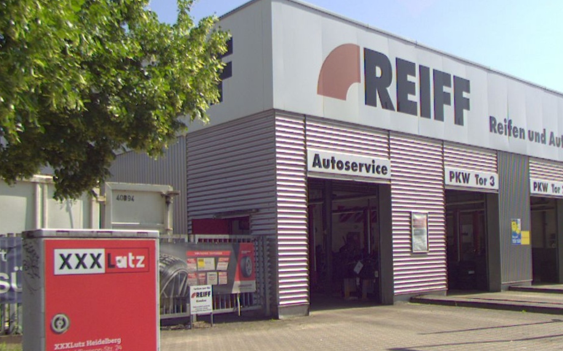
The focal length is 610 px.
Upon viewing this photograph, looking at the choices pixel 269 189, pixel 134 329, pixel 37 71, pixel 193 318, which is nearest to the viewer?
pixel 37 71

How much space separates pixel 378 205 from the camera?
52.0 feet

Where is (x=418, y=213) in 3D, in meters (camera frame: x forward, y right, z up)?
(16.17, 3.59, -0.99)

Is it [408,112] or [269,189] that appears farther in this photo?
[408,112]

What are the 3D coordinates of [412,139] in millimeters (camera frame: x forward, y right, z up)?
(16327, 3416, 887)

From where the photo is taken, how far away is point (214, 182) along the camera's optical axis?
47.7 ft

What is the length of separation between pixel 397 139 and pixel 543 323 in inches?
238

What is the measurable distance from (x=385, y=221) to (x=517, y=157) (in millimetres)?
6897

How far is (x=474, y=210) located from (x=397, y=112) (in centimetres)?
1244

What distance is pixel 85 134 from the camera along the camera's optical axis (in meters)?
6.14

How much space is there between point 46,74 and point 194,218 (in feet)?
31.8

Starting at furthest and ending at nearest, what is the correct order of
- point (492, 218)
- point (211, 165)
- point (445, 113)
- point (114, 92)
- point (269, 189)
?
point (492, 218) → point (445, 113) → point (211, 165) → point (269, 189) → point (114, 92)

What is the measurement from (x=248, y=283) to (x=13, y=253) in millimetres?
4799

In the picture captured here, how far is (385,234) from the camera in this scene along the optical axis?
51.0 ft

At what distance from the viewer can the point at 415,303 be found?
15083mm

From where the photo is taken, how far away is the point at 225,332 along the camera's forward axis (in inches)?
401

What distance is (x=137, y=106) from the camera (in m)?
5.62

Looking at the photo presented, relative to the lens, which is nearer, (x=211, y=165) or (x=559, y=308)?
(x=559, y=308)

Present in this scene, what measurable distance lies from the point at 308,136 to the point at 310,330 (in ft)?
15.6

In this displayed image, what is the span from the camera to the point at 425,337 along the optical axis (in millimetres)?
9389

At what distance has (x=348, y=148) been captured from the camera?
14.6m

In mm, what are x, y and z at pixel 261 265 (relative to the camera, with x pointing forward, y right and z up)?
(12755, -417, -1833)

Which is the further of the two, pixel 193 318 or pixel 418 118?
pixel 418 118
